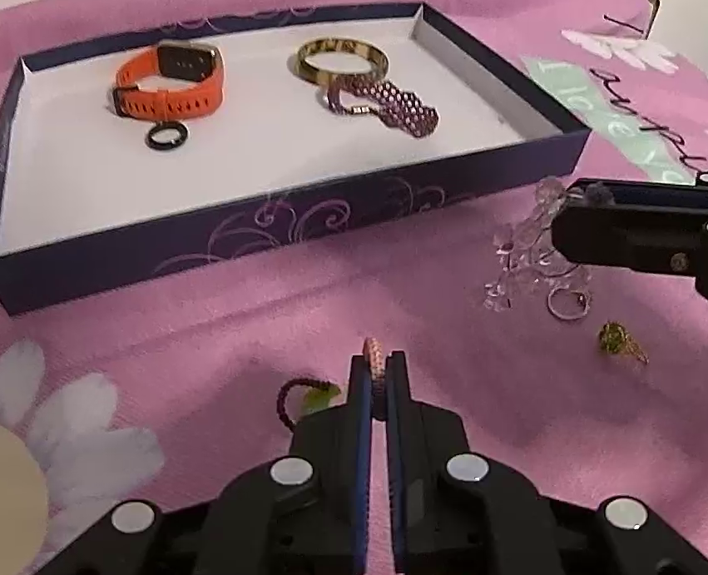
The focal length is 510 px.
For this photo, is pixel [25, 492] or pixel [425, 254] closer to the camera?
[1] pixel [25, 492]
[2] pixel [425, 254]
1
Assess if pixel [102, 294] is at a larger distance from the camera than pixel [137, 46].
[1] Yes
[2] No
2
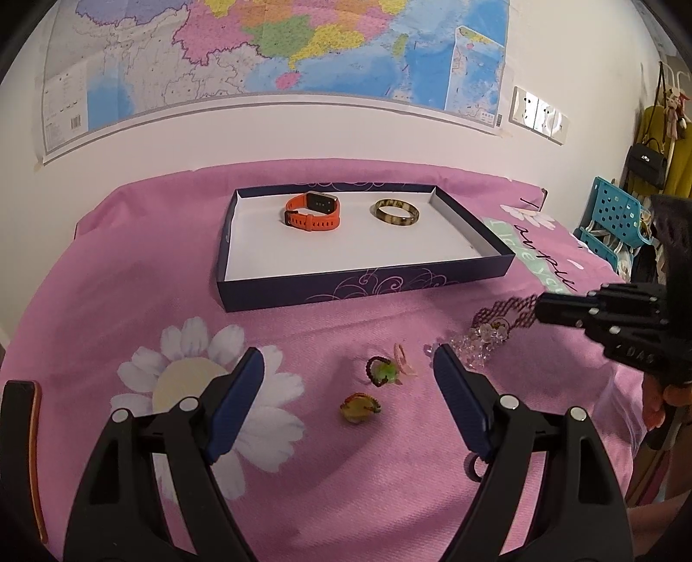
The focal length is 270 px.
For this photo, is pixel [324, 426] or pixel [271, 344] closer to the camera?
[1] pixel [271, 344]
[2] pixel [324, 426]
2
Assess if pixel [341, 87] is at a larger distance from the camera than pixel [353, 164].
[1] Yes
[2] No
2
